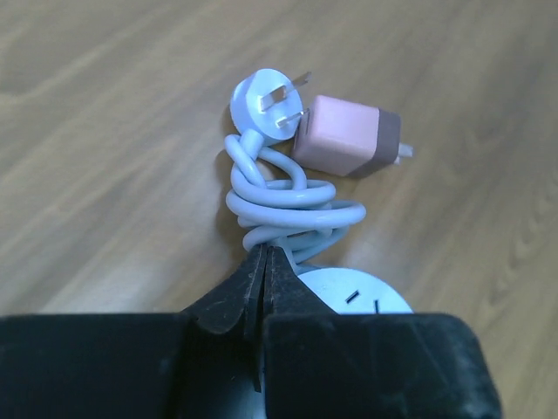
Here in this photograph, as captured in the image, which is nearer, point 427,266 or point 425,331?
point 425,331

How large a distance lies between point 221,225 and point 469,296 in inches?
6.21

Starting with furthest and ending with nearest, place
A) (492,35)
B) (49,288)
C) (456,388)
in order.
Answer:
(492,35) > (49,288) > (456,388)

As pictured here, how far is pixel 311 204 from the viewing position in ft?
0.463

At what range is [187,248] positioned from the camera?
0.169m

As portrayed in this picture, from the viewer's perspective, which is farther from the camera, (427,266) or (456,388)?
(427,266)

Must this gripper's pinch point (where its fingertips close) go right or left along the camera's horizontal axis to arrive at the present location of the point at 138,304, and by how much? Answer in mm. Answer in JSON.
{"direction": "left", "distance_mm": 61}

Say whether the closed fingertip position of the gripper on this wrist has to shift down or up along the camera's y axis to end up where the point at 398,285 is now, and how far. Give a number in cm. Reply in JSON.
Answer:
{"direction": "down", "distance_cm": 2.5}

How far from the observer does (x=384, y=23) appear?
22.3 centimetres

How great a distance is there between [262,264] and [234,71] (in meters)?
0.121

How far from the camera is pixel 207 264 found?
0.559ft

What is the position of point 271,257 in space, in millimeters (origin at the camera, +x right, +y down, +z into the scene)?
(-4, 16, 125)

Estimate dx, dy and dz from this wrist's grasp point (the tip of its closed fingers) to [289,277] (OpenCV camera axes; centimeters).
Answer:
(0.8, 0.3, -4.5)

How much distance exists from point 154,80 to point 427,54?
177 mm

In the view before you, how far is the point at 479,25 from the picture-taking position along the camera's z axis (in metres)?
0.246

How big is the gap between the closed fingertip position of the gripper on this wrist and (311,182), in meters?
0.045

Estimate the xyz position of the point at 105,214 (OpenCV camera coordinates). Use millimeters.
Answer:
(-83, 0, 161)

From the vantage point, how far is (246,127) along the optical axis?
0.547 feet

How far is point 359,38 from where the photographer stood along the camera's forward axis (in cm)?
21.5

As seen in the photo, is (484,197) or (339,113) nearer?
(339,113)

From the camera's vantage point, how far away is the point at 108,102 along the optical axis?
16.9 centimetres

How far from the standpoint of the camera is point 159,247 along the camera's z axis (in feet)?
0.542

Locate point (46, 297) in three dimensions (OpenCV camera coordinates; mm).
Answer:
(-104, 37, 149)

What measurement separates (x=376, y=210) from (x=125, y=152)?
0.140 m

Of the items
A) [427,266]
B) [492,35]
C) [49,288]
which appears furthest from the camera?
[492,35]

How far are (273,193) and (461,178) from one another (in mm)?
146

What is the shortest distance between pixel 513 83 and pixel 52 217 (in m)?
0.306
